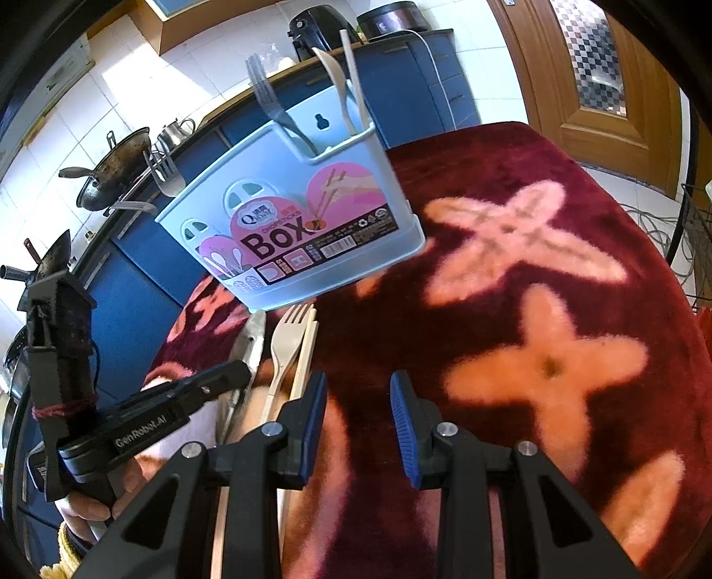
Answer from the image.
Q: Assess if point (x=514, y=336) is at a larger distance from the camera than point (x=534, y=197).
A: No
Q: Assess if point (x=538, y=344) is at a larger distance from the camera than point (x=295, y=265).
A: No
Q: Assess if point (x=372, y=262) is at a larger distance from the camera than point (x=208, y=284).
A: No
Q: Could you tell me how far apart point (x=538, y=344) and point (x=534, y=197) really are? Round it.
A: Approximately 0.15 m
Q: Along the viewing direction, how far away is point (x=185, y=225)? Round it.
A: Approximately 0.18 m
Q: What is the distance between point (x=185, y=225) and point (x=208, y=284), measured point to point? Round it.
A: Approximately 0.22 m
